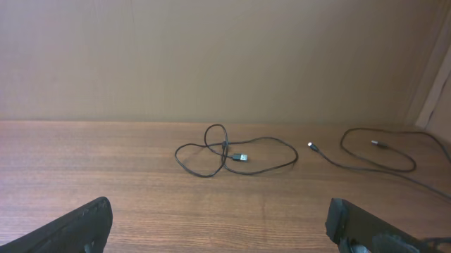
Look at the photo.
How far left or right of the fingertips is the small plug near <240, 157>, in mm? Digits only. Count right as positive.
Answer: +33
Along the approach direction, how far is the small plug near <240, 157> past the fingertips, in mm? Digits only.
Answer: 327
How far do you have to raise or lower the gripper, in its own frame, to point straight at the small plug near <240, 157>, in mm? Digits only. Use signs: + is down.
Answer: +182
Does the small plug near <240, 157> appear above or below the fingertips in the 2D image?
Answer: above
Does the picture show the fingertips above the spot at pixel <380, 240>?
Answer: yes
